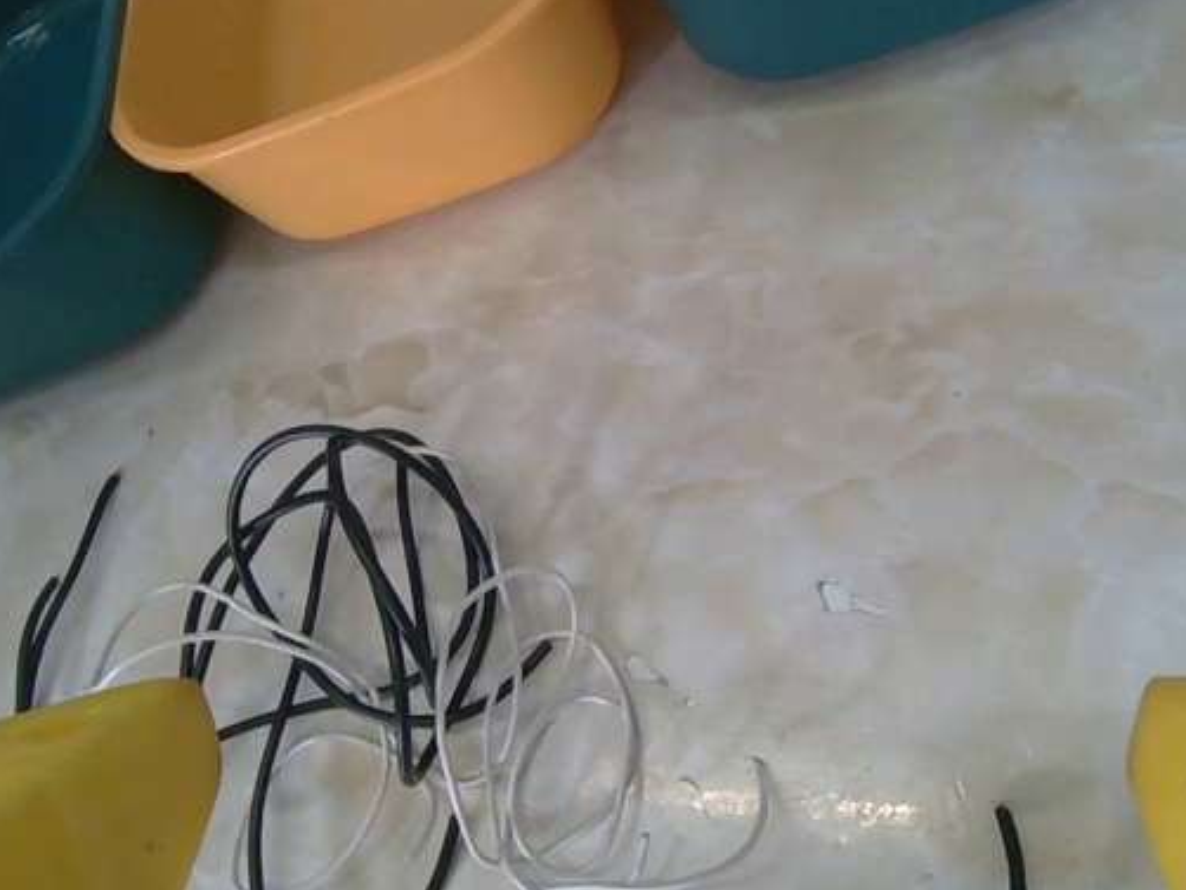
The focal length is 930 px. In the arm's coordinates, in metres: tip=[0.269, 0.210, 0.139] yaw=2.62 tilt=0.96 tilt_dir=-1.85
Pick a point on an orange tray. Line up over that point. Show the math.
Orange tray: pixel (355, 60)
Going straight down, the gripper lands at: (862, 791)
Error right in the picture ≈ -0.167 m
Error up in the picture ≈ 0.262 m
Picture right, in the arm's axes = (cos(yaw), sin(yaw)) = (cos(2.62), sin(2.62)) = (-0.867, 0.498)
Picture up, in the arm's axes = (-sin(yaw), cos(yaw)) = (-0.498, -0.867)
Move = error right · picture right + error up · picture up = -0.167 · (-0.867, 0.498) + 0.262 · (-0.498, -0.867) = (0.014, -0.310) m
New position = tip + move = (0.269, 0.210) + (0.014, -0.310) = (0.283, -0.100) m
Length of the move = √(0.014² + (-0.310)²) = 0.310 m
Lined up to begin with (within 0.02 m)? 0.310 ≥ 0.02, so no
